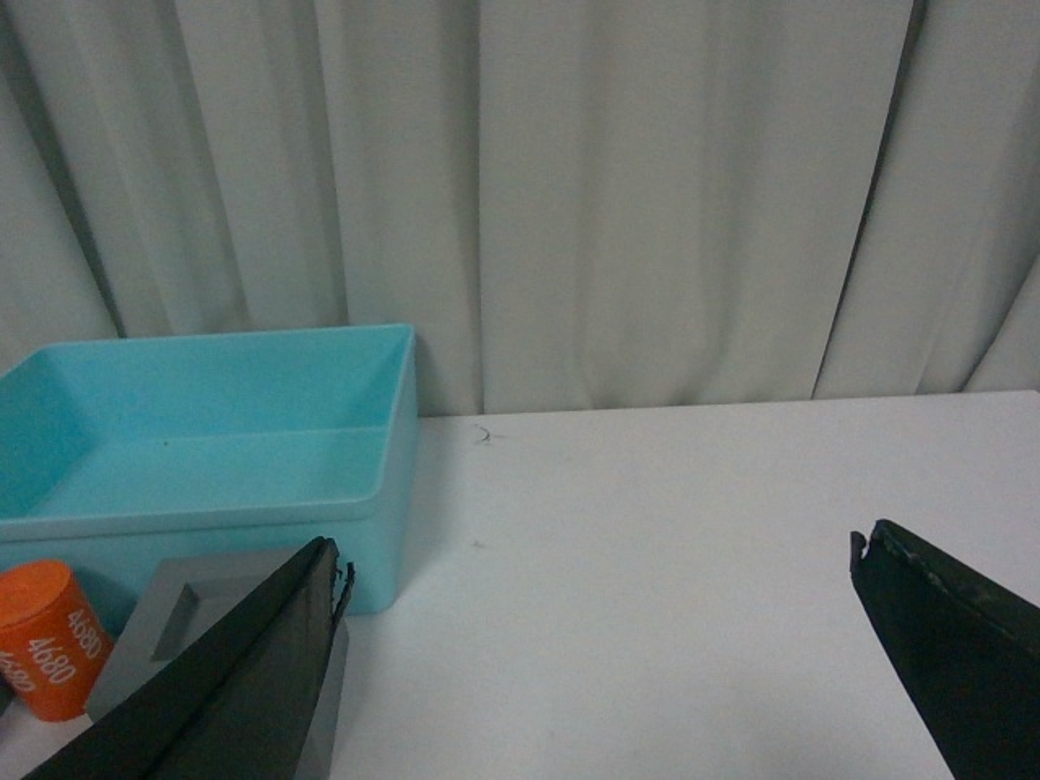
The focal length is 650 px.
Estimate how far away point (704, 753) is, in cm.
33.4
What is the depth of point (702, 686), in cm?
36.8
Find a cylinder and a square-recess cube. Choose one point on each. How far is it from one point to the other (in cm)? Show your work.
Cylinder: pixel (49, 639), depth ≈ 33.2 cm
Square-recess cube: pixel (181, 610), depth ≈ 32.7 cm
Offset in the image plane ≈ 7.3 cm
Depth offset = 33.2 - 32.7 = 0.5 cm
Distance = √(offset in the image plane² + depth offset²) = √(7.3² + 0.5²) = 7.3 cm
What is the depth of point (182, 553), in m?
0.371
